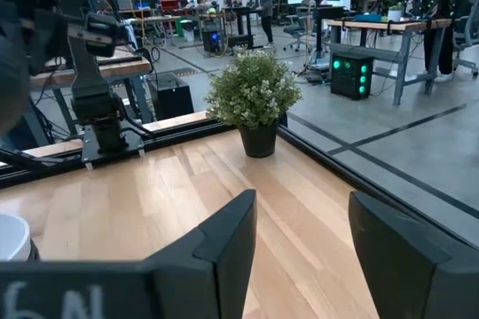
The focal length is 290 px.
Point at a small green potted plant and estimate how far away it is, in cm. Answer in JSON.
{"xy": [255, 92], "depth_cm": 52.3}
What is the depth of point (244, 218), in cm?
8.4
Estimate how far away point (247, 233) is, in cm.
8.9
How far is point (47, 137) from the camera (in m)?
1.648
